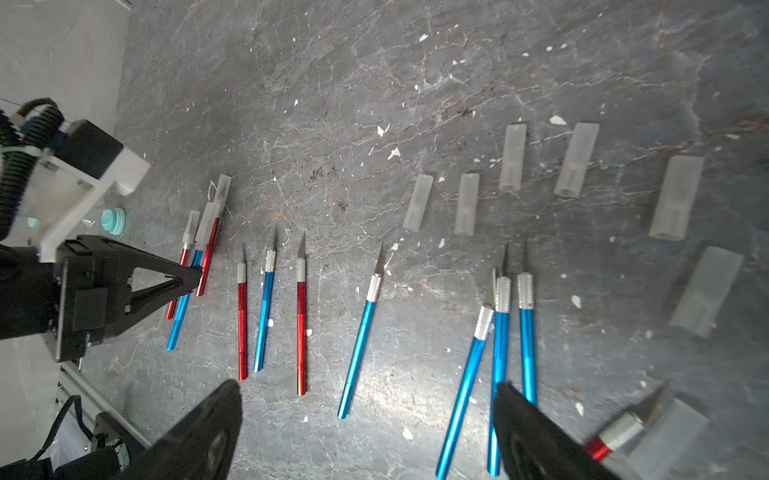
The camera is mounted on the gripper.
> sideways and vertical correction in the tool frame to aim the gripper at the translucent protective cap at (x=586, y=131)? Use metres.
It's 0.13 metres right and 0.07 metres up.
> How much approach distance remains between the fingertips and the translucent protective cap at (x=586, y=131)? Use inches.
Close to 4 inches.
